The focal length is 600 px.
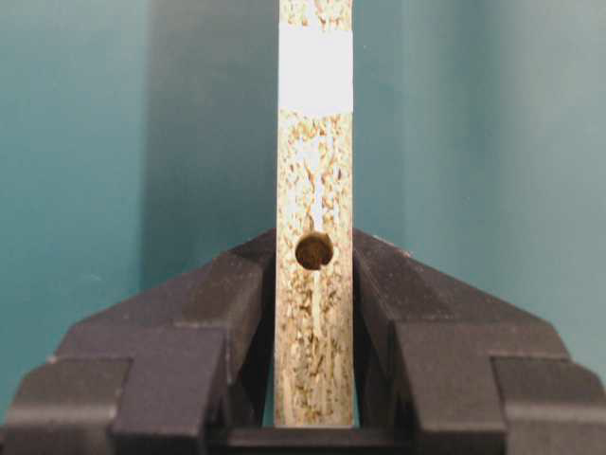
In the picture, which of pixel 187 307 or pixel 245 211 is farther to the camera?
pixel 245 211

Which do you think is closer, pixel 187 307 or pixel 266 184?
pixel 187 307

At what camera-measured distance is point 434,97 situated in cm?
17.9

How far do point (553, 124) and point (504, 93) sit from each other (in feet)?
0.056

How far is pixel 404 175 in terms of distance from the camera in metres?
0.176

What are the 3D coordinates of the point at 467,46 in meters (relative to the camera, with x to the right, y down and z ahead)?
(0.053, -0.053, 0.181)

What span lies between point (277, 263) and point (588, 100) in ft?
0.362

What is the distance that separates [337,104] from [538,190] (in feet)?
0.231

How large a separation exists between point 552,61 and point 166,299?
5.53 inches

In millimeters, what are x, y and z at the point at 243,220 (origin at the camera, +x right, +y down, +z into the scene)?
(-14, -1, 174)

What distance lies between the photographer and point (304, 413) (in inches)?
5.37

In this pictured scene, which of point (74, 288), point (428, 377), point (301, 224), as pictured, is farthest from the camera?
point (74, 288)

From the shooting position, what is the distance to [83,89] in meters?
0.179

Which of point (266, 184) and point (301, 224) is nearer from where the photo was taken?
point (301, 224)

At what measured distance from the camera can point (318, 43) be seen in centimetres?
14.9

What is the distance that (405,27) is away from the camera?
0.182 metres

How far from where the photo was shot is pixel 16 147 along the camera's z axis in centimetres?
17.7

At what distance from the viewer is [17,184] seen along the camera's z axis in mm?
175

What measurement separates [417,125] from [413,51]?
2.3 cm

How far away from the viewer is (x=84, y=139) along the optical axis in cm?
17.7

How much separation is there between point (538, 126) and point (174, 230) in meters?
0.111

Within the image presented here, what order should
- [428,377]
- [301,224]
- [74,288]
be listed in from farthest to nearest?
[74,288]
[301,224]
[428,377]

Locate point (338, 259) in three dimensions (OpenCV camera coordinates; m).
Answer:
(0.011, 0.008, 0.141)
